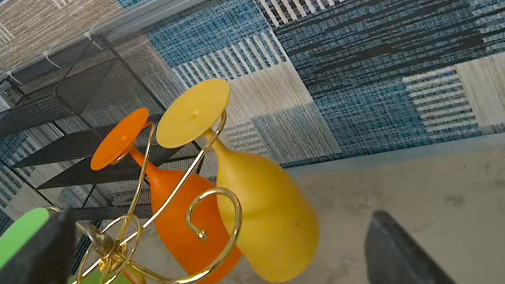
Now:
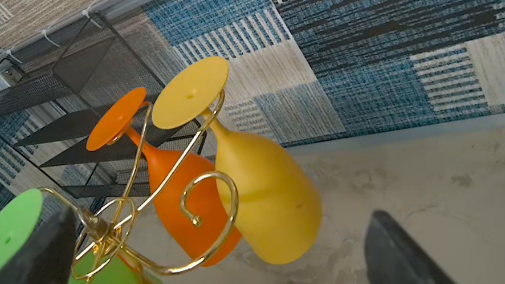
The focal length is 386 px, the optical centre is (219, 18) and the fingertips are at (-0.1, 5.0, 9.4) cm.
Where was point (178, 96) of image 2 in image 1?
[181, 117]
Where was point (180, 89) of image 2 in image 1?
[183, 109]
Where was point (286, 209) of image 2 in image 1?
[285, 227]
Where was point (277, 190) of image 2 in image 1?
[276, 208]
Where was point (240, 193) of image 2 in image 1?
[242, 209]
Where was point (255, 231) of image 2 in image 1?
[255, 248]
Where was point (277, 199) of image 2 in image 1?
[276, 217]
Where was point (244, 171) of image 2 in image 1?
[245, 190]
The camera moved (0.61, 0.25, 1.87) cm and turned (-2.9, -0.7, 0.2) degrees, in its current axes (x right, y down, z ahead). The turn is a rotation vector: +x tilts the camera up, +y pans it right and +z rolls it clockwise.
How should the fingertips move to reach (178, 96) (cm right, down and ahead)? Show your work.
Match in image 1: (181, 117)
Lens distortion: small
With the camera's turn undone = (181, 117) rotated by (2.9, 0.7, -0.2) degrees = (186, 96)
Parallax in x = 186 − 178 = 8 px, too small to triangulate
Depth by eye ≈ 32.4 cm
Right of the camera ≈ -3.5 cm
Down from the camera ≈ 6.2 cm
Offset = (right, down, depth) − fingertips = (-3.5, 6.2, 32.4) − (-0.1, 5.0, 9.4) = (-3.4, 1.2, 23.0) cm
Between the fingers? no
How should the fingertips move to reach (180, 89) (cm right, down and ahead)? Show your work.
Match in image 1: (183, 109)
Lens distortion: small
With the camera's turn undone = (183, 109) rotated by (2.9, 0.7, -0.2) degrees = (188, 89)
Parallax in x = 188 − 180 = 8 px, too small to triangulate
Depth by eye ≈ 33.0 cm
Right of the camera ≈ -3.3 cm
Down from the camera ≈ 5.7 cm
Offset = (right, down, depth) − fingertips = (-3.3, 5.7, 33.0) − (-0.1, 5.0, 9.4) = (-3.2, 0.7, 23.6) cm
Between the fingers? no
